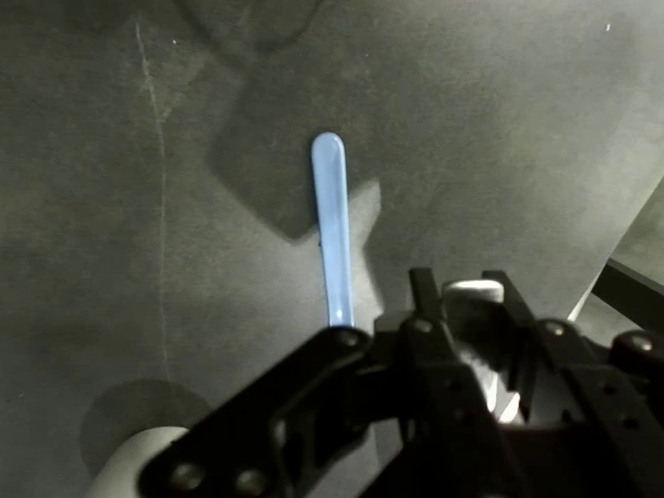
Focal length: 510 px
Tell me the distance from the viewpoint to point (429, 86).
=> 26.8 centimeters.
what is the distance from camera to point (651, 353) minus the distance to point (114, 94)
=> -16.5 centimeters.
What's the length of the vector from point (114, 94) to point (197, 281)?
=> 10.9 centimeters.
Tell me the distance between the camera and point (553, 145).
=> 27.2 centimeters.
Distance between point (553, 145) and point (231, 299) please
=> 20.2 centimeters.
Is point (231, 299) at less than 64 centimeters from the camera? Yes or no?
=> Yes.
